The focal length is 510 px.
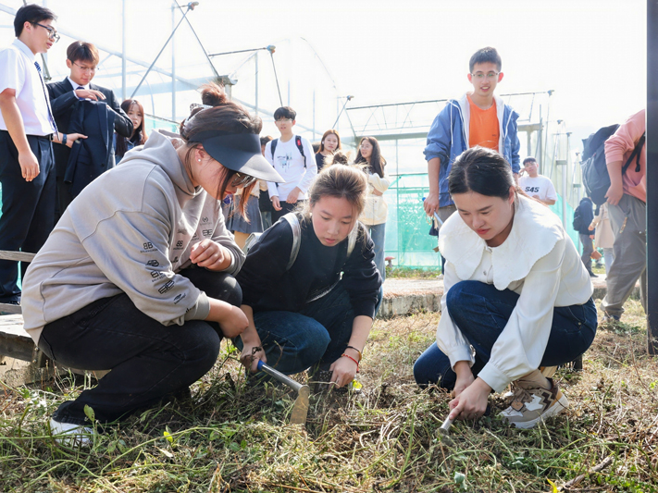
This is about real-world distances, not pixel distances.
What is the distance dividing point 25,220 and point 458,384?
2.59 metres

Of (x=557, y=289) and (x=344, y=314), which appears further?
(x=344, y=314)

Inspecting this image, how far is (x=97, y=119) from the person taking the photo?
11.2 feet

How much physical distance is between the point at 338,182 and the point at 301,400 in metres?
0.85

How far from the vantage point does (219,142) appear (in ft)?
5.67

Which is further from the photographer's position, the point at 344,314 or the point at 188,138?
the point at 344,314

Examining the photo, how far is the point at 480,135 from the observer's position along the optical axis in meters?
3.35

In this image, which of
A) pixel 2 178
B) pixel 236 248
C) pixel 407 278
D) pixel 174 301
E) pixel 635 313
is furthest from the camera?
pixel 407 278

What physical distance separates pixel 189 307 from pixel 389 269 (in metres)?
8.94

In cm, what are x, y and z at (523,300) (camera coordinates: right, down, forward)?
(68, 19, 178)

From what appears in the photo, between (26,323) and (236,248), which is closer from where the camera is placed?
(26,323)

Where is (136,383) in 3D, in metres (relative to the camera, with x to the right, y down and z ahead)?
(-0.65, 0.46, 1.70)

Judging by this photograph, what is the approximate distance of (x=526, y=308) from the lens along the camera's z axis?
1.76 m

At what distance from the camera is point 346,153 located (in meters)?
3.47

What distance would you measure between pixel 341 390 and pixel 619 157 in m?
2.59

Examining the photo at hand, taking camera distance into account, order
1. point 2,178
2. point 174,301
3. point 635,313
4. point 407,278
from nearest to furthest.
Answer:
point 174,301
point 2,178
point 635,313
point 407,278

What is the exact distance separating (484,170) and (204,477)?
133cm

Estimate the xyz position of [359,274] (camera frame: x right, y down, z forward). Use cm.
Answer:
(14, 13, 233)

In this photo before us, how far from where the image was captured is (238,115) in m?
1.77

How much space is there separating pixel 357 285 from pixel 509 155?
1.67 metres

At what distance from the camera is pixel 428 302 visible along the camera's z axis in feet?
16.9

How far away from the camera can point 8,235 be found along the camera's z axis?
114 inches

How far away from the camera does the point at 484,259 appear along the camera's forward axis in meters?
2.05
